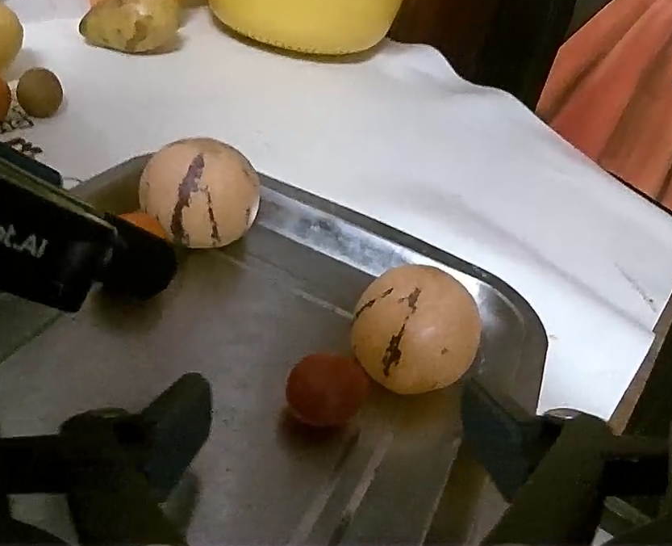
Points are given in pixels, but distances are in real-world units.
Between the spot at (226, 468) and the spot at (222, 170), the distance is 0.118 m.
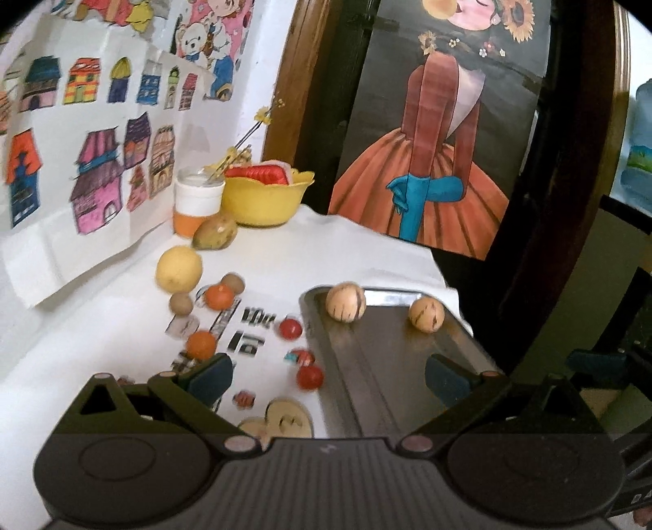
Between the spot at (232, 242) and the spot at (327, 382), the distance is 0.293 m.
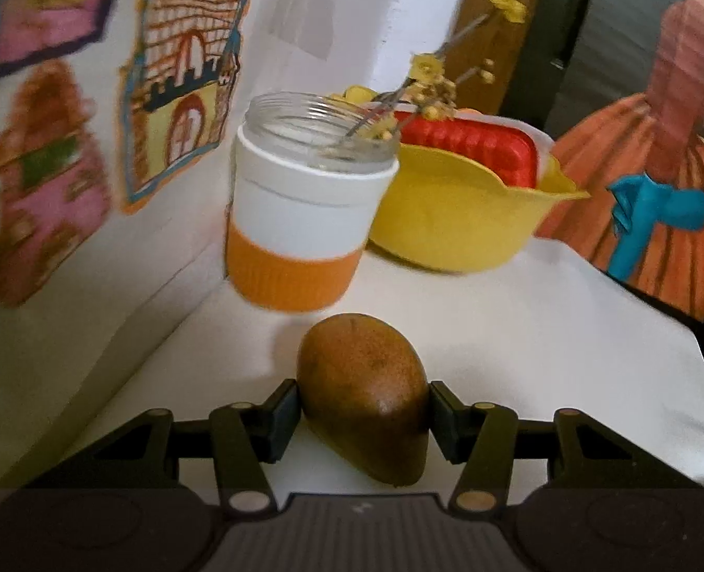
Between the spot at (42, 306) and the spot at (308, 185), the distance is 0.118 m.
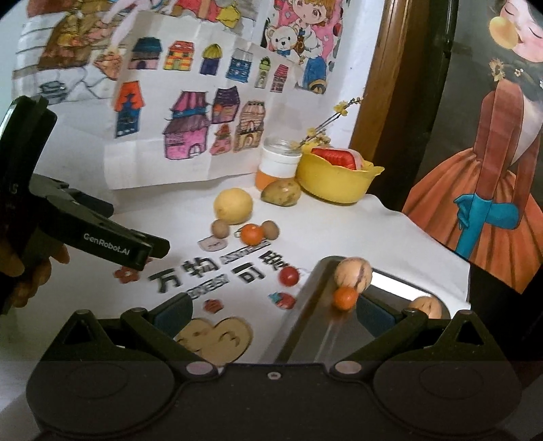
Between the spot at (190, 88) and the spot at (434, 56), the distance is 0.782 m.
